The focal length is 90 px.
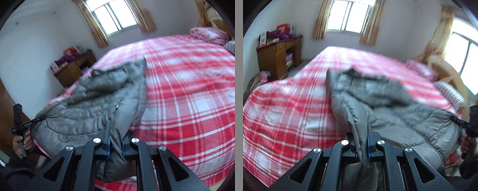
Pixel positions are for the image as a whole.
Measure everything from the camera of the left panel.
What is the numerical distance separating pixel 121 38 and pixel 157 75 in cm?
217.3

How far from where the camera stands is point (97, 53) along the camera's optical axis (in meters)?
2.365

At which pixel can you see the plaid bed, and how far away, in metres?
(191,102), 0.181 metres

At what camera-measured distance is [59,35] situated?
1813 millimetres

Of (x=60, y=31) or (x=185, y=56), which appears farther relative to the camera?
(x=60, y=31)

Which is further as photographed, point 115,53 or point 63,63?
point 63,63

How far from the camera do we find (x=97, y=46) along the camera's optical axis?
7.258 ft

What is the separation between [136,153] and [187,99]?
232mm

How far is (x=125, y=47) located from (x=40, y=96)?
1.953 metres

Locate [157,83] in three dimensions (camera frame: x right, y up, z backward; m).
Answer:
(0.159, 0.065, -0.307)

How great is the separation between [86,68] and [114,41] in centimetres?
104.1

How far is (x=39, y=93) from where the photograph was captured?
1.457 m

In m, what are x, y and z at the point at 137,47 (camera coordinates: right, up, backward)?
(0.267, 0.642, -0.927)

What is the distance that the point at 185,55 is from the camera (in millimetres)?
369

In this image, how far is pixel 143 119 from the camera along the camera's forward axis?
220mm

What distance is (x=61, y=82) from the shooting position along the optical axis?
1.950 metres

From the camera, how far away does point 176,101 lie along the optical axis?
8.27 inches

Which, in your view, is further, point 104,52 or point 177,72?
point 104,52
